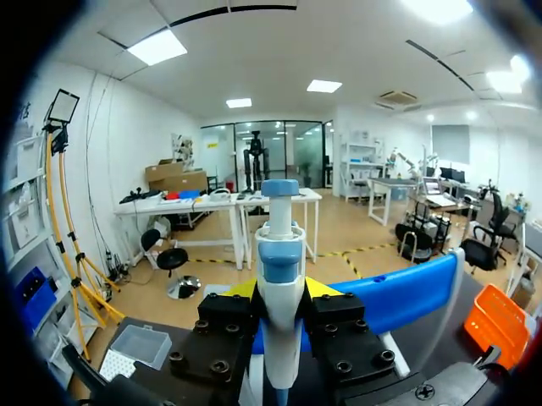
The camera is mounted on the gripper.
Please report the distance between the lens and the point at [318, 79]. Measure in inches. 103.1
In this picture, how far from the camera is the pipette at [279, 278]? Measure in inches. 3.3
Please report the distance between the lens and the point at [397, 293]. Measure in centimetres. 13.4
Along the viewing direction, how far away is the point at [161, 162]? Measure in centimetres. 272.2
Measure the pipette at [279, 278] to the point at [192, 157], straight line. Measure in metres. 5.196
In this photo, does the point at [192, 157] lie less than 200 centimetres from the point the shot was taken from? No
